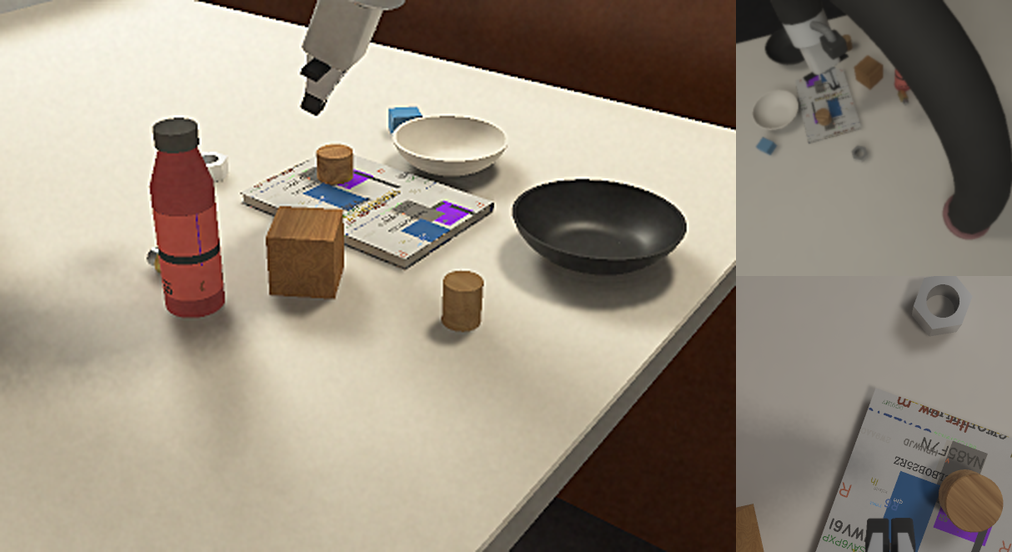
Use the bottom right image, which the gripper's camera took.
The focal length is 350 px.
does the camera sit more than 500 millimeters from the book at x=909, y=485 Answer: no
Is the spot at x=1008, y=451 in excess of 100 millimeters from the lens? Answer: yes
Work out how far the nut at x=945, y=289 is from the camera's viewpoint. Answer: 224 millimeters
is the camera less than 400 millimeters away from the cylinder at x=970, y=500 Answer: yes
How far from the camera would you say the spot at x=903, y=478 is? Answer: 219 millimeters
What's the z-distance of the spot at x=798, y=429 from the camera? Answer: 233 millimeters
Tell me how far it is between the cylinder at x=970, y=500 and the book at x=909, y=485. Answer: 42 millimeters
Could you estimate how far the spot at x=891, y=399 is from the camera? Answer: 222 millimeters
